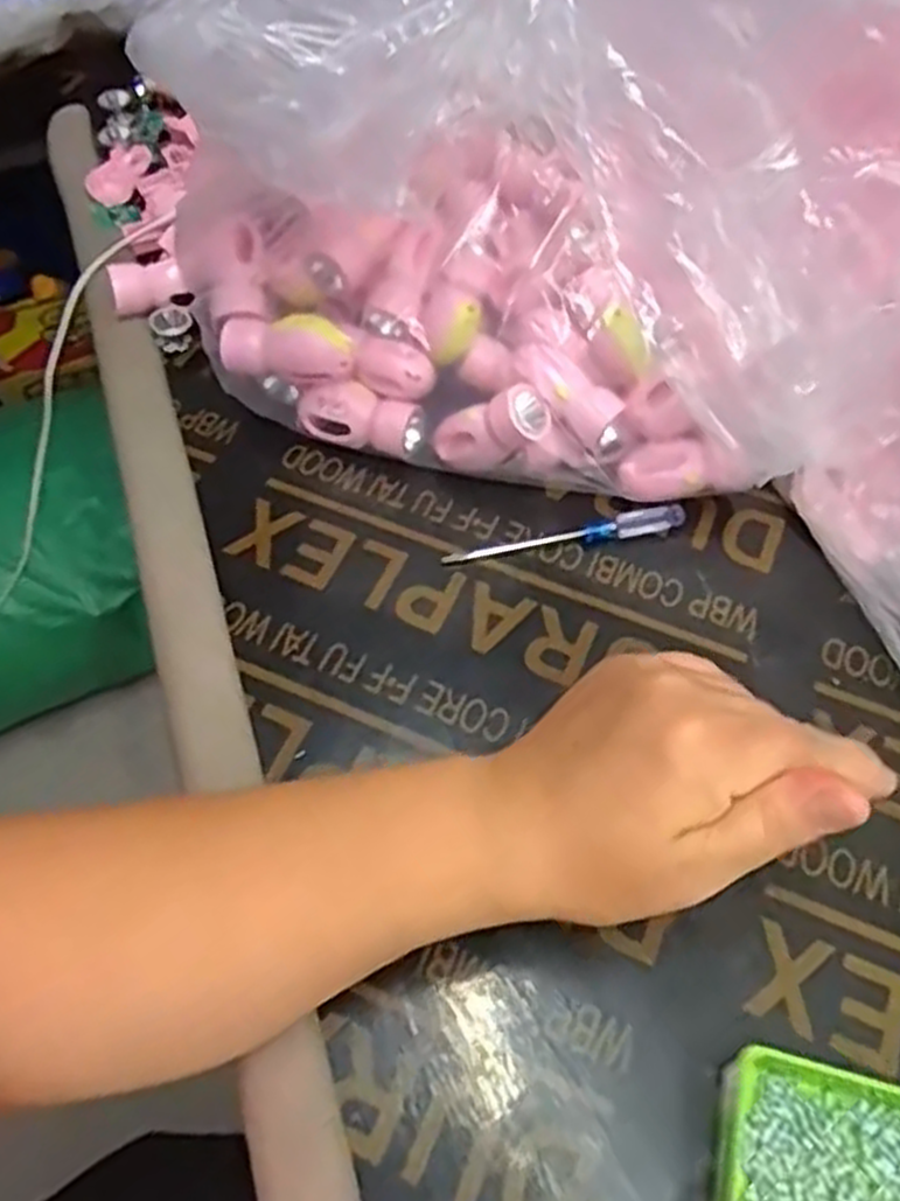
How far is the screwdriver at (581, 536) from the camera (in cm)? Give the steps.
Opposite edges: (443, 563), (686, 514)
True size parallel to the image plane ≈ 12.8 cm
Size in the image = √((686 - 443)² + (563 - 514)²) = 248 px
Focal length ≈ 910 px
Distance from the camera = focal length · true size / size in the image = 910 · 12.8 / 248 = 47.0 cm
